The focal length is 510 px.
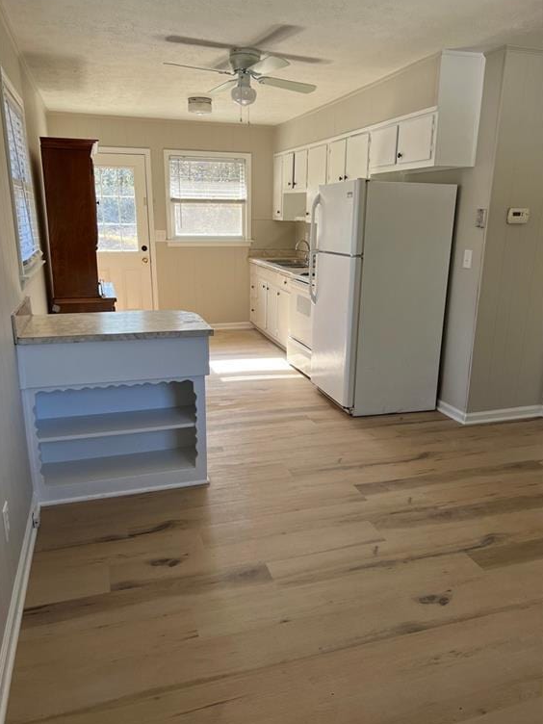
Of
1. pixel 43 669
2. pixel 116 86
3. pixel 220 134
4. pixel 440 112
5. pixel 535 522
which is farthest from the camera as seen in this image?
pixel 220 134

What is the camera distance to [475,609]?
6.52ft

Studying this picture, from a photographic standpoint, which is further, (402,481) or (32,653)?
(402,481)

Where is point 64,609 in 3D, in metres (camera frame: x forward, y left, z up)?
(1.95, 0.78, -0.94)

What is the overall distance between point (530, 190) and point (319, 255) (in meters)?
1.53

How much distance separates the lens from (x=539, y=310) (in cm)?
368

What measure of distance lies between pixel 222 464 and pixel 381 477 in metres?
0.94

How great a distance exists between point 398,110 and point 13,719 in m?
4.07

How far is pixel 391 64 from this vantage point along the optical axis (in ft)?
11.8

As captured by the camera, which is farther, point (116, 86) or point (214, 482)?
point (116, 86)

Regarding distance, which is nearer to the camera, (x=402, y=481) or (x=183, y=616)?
(x=183, y=616)

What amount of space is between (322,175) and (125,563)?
4.09m

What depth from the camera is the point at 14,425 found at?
2.22 metres

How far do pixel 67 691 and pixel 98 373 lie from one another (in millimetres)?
1339

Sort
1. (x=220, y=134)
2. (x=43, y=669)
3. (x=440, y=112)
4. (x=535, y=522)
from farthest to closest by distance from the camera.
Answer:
1. (x=220, y=134)
2. (x=440, y=112)
3. (x=535, y=522)
4. (x=43, y=669)

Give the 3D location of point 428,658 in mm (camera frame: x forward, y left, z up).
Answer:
(1764, -538, -1011)

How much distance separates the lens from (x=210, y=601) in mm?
2008

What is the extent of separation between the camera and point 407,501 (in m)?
2.74

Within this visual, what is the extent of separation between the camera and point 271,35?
9.91 feet

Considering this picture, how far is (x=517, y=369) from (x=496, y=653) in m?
2.43

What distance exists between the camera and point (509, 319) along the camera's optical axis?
11.9 feet

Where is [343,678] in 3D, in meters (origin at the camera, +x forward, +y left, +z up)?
(1.68, -0.23, -1.03)

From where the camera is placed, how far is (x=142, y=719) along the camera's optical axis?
1.54 meters
